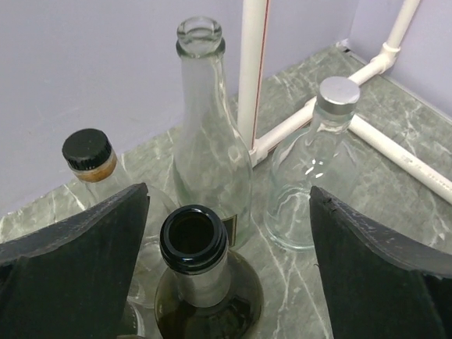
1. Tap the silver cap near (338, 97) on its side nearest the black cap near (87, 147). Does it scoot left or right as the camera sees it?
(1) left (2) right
2
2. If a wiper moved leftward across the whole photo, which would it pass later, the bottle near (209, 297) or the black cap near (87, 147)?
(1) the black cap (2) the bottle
1
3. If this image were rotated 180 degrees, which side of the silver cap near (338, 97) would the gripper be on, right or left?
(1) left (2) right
2
